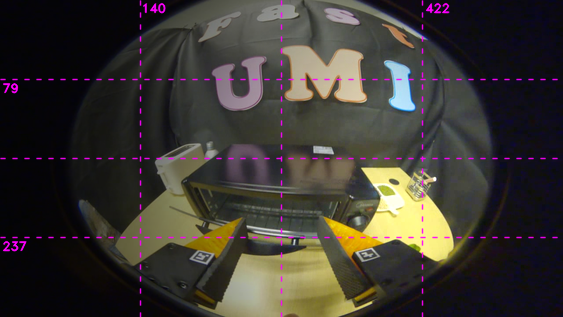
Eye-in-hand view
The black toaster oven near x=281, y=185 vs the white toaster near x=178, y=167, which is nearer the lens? Going with the black toaster oven.
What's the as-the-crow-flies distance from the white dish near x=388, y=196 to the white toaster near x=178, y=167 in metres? Roughly 0.785 m.
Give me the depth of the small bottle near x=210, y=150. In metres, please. I'd estimate 0.491 m.
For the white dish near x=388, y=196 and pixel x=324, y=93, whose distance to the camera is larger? Pixel x=324, y=93, it's more distant.
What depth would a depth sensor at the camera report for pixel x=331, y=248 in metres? Maybe 0.094 m.
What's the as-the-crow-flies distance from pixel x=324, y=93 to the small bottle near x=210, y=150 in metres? My estimate is 0.536 m.
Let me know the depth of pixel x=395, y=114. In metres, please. Maybe 0.499 m.
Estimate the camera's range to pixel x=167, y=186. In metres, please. It's about 0.424 m away.
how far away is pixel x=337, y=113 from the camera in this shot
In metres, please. Roughly 0.569 m.
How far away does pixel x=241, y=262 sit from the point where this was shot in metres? Maybe 0.242 m.
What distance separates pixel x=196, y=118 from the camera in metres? 0.688 m, roughly.
